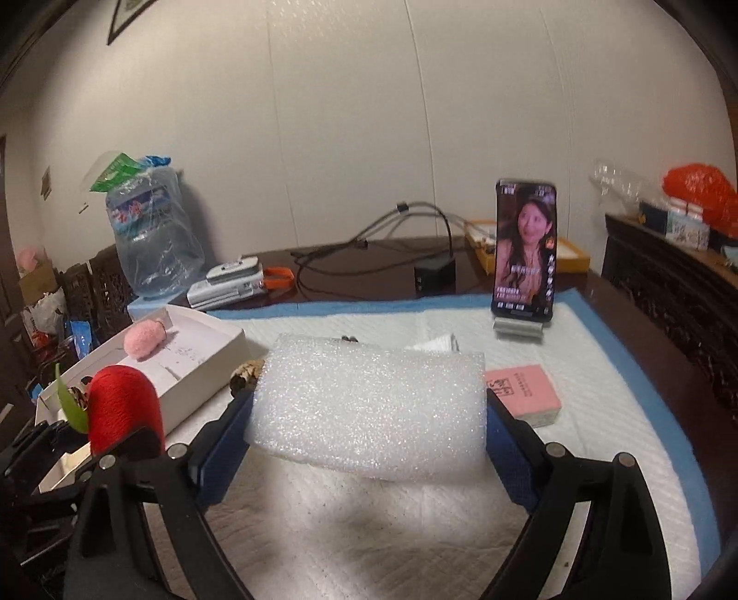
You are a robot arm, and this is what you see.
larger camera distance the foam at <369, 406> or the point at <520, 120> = point at <520, 120>
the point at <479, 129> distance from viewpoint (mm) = 555
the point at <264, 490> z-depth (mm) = 161
